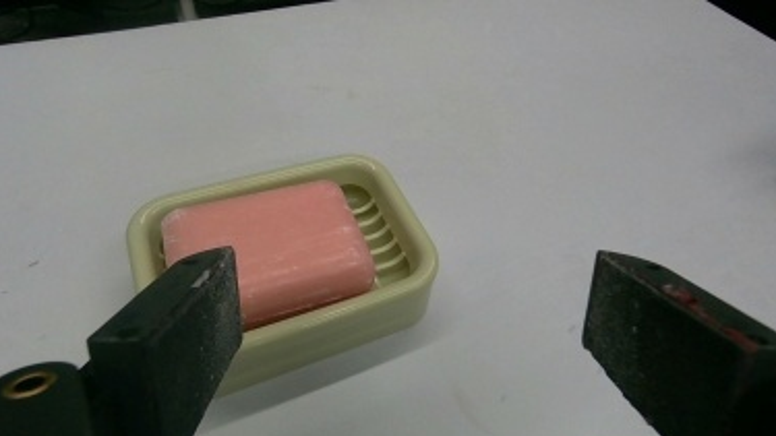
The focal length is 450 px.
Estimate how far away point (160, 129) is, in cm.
26.9
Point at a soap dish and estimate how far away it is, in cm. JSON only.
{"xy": [315, 335], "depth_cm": 17.8}
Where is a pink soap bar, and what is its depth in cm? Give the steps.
Location: (286, 226)
Edge pixels: (256, 195), (281, 318)
Size in pixels = √((281 − 256)² + (318 − 195)²) = 126 px
Actual size ≈ 5.2 cm
Distance = focal length × actual size ÷ size in pixels = 450 × 5.2 ÷ 126 = 18.6 cm
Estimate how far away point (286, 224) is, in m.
0.180
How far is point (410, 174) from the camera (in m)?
0.269
